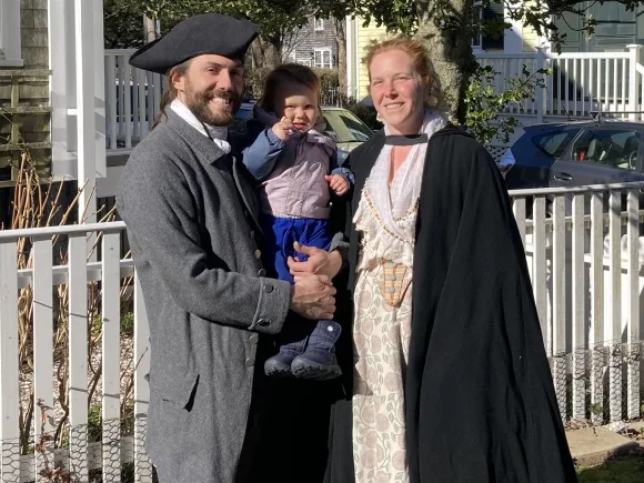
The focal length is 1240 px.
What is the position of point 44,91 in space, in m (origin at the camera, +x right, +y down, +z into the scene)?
(-2.60, -1.41, 11.63)

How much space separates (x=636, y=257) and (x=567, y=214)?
1.42 feet

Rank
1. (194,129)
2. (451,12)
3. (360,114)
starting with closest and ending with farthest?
(194,129), (451,12), (360,114)

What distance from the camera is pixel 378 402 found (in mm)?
3682

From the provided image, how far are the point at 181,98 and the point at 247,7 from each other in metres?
3.88

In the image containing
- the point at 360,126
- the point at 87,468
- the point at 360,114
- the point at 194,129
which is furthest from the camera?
the point at 360,114

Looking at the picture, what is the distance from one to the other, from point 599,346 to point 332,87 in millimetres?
25371

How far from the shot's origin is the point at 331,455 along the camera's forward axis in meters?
3.76

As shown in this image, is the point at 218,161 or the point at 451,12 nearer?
the point at 218,161

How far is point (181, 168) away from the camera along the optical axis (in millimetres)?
3253

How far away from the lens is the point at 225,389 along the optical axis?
329 centimetres

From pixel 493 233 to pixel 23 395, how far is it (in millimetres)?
3213

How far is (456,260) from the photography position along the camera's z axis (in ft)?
11.6

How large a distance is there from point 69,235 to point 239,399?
1.59m

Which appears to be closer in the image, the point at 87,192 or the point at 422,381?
the point at 422,381

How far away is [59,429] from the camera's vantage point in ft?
15.4

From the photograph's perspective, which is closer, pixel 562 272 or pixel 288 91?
pixel 288 91

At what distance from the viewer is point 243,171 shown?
343cm

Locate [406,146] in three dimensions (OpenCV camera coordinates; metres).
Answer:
(0.25, -0.29, 3.73)

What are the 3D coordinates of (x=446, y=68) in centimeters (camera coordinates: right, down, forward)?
(58, -81, 579)

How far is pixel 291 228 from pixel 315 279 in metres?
0.20

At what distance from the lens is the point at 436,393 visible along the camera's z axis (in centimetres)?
357

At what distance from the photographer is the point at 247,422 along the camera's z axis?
335 centimetres
